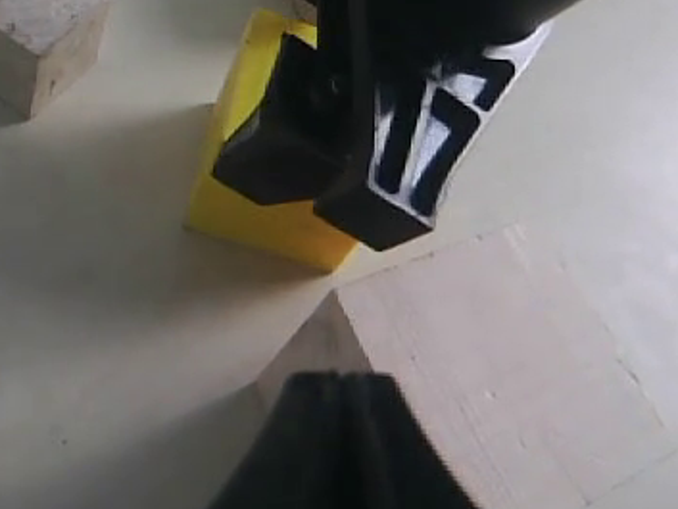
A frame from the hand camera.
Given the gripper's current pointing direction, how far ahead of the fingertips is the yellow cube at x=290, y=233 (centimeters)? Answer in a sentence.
Only counting the approach direction, the yellow cube at x=290, y=233 is forward of the fingertip plane by 20.6cm.
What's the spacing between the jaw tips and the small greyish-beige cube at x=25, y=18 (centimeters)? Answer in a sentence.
The small greyish-beige cube at x=25, y=18 is located 24.1cm from the end effector's fingertips.
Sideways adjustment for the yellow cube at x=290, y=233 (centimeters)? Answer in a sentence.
The left-right offset of the yellow cube at x=290, y=233 with respect to the end effector is 1.9cm left.
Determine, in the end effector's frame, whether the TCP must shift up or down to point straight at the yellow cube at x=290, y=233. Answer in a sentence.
In the gripper frame, pointing straight at the yellow cube at x=290, y=233 requires the gripper to move down.
